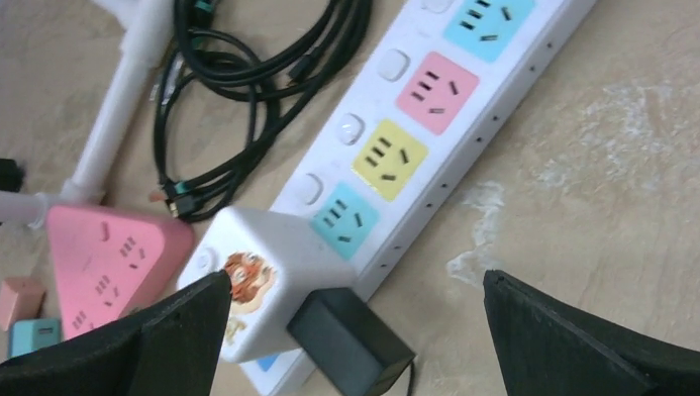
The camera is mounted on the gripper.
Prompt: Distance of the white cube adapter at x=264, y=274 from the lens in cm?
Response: 18.8

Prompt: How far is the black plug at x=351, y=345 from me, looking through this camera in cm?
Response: 18.4

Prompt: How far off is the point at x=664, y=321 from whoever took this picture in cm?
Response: 18.3

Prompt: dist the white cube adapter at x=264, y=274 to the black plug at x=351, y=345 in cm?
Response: 4.8

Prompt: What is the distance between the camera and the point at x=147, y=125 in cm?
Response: 40.0

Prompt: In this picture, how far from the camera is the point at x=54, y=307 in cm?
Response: 44.6

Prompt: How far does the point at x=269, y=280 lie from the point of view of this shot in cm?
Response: 18.7

